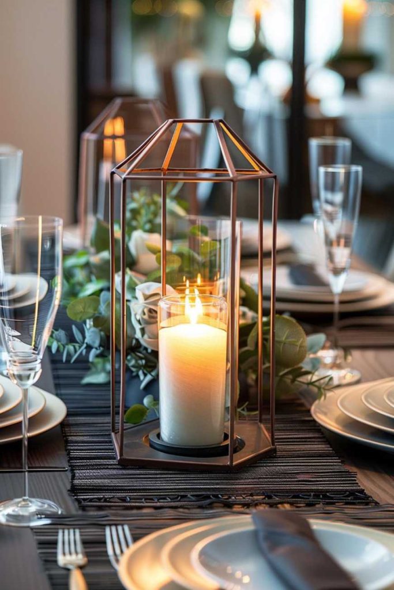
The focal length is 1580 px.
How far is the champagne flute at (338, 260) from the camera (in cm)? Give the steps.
Opposite edges: (340, 164), (339, 385)
Real span ~ 30.2 cm
Apparent span = sqrt((340 - 339)**2 + (385 - 164)**2) = 221 px
Depth = focal length * real span / apparent span = 1580 * 30.2 / 221 = 215.9 cm
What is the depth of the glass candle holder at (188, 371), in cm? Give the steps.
Opposite edges: (192, 293), (192, 448)
Real span ~ 16.7 cm
Apparent span = 448 - 293 = 155 px
Depth = focal length * real span / apparent span = 1580 * 16.7 / 155 = 170.2 cm
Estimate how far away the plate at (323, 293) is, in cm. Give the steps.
Opposite edges: (263, 275), (393, 284)
Real span ~ 20.7 cm
Apparent span = sqrt((393 - 263)**2 + (284 - 275)**2) = 130 px
Depth = focal length * real span / apparent span = 1580 * 20.7 / 130 = 251.6 cm
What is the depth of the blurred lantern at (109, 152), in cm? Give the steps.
Opposite edges: (155, 99), (83, 246)
Real span ~ 29.7 cm
Apparent span = sqrt((155 - 83)**2 + (246 - 99)**2) = 164 px
Depth = focal length * real span / apparent span = 1580 * 29.7 / 164 = 286.1 cm
